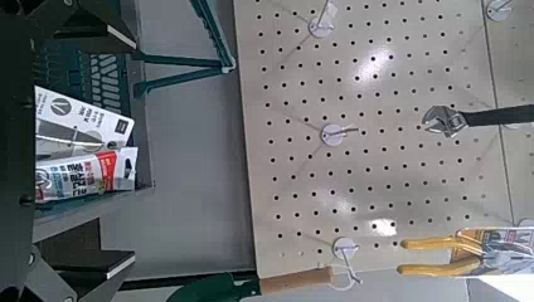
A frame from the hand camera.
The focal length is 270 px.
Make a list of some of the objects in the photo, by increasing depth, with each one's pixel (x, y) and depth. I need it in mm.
- white red glue package: [66, 126]; 265 mm
- white red glue package: [103, 171]; 288 mm
- white pegboard hook: [345, 249]; 409 mm
- white pegboard hook: [333, 135]; 420 mm
- beige pegboard: [336, 144]; 421 mm
- white pegboard hook: [321, 27]; 429 mm

